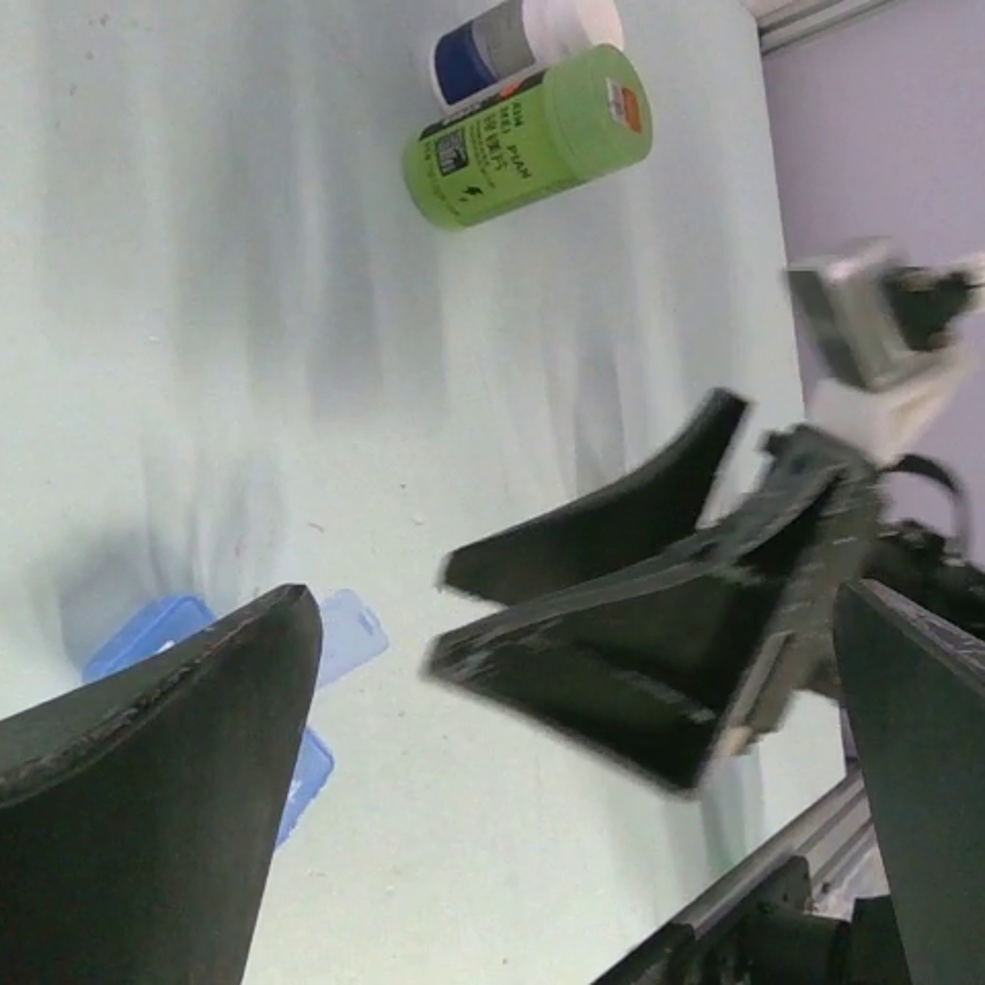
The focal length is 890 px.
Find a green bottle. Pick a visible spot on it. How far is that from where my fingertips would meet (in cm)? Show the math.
Where the fingertips would meet: pixel (575, 607), depth ~ 14.9 cm
Green bottle: pixel (557, 132), depth ~ 36.3 cm
Forward = object depth - fingertip depth = 36.3 - 14.9 = 21.4 cm
Right of the fingertips ~ -1.0 cm
Down from the fingertips ~ -16.8 cm
Distance = sqrt(forward**2 + right**2 + down**2) = sqrt(21.4**2 + (-1.0)**2 + (-16.8)**2) = 27.2 cm
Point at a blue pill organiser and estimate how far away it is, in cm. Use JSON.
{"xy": [358, 620], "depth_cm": 35.6}
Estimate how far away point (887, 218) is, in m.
0.835
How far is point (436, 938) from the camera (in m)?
0.370
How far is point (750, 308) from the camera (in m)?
0.733
